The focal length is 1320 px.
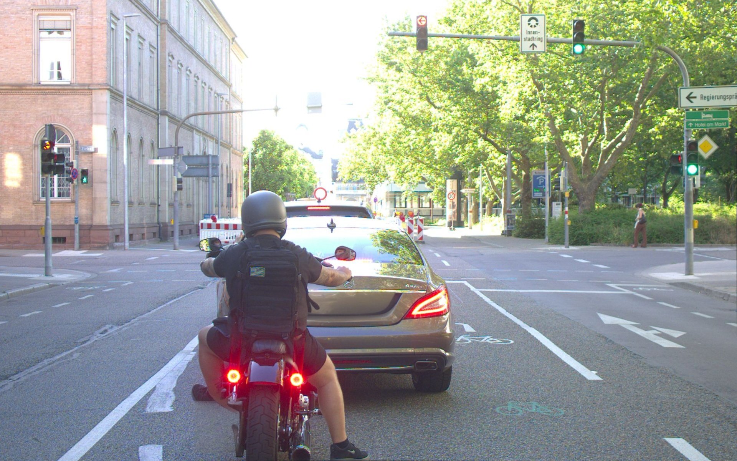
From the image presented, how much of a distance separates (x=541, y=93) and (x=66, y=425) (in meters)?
47.5

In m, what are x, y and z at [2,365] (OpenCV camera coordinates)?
(-3.66, 1.40, 13.22)

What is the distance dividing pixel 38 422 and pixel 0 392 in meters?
2.00

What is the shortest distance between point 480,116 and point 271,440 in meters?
64.3

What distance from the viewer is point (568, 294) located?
23.8 m

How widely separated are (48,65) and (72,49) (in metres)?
1.06

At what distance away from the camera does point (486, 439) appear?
8.72 m

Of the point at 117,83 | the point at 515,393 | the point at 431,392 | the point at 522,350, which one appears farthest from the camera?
the point at 117,83

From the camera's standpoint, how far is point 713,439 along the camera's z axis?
29.0 ft

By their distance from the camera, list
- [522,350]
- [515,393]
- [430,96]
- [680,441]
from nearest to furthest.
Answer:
[680,441]
[515,393]
[522,350]
[430,96]

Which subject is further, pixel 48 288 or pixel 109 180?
pixel 109 180

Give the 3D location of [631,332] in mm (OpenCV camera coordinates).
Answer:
(3342, 1339, 16580)

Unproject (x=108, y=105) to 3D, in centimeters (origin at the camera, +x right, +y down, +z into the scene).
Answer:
(-948, -440, 4828)

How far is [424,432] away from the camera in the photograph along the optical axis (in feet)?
29.3

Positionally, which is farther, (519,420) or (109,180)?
(109,180)

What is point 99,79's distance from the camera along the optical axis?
159 ft

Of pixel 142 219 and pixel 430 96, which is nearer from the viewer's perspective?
pixel 142 219

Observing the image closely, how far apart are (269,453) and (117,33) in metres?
43.2

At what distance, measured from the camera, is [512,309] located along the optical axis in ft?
65.3

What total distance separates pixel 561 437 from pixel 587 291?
16216 millimetres

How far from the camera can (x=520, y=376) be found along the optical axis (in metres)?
12.0

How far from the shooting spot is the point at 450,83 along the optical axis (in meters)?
75.2

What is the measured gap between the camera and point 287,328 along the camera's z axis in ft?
23.2
